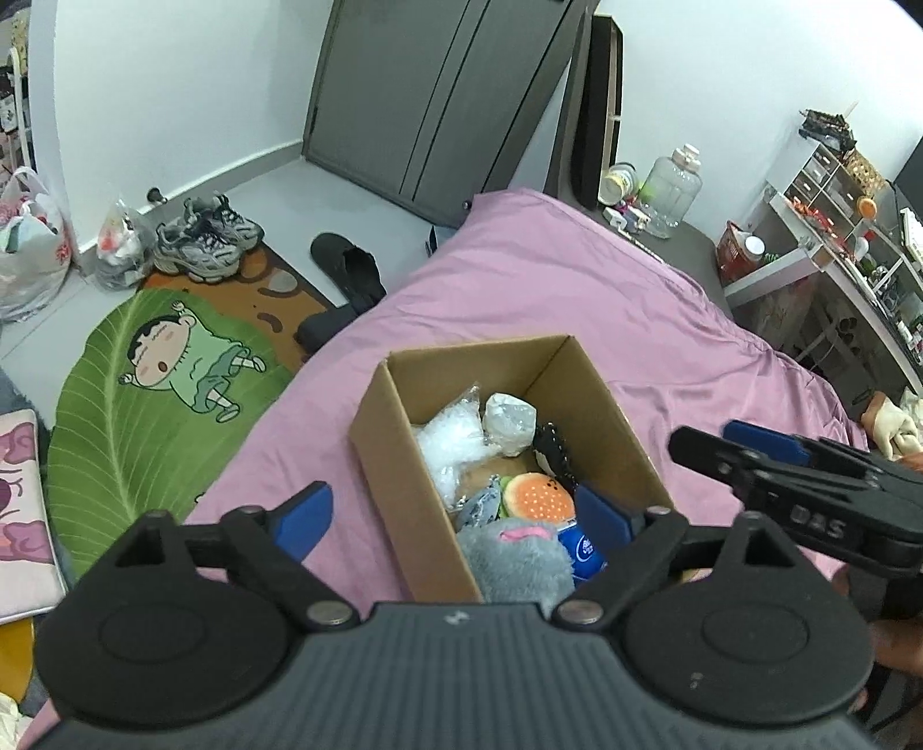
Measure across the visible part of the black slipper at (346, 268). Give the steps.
Physical size ≈ 11.6 cm
Edge pixels: (332, 281), (367, 252)
Apparent size = √((367 − 332)² + (281 − 252)²) = 45 px
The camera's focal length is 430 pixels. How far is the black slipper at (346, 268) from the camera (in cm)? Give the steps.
Distance from the camera = focal length × physical size / apparent size = 430 × 11.6 / 45 = 110.8 cm
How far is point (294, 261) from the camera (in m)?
1.076
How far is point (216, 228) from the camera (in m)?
0.907
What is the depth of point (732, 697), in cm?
3.5
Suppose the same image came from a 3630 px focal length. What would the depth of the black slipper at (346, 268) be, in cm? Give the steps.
Distance from the camera = focal length × physical size / apparent size = 3630 × 11.6 / 45 = 935.7 cm
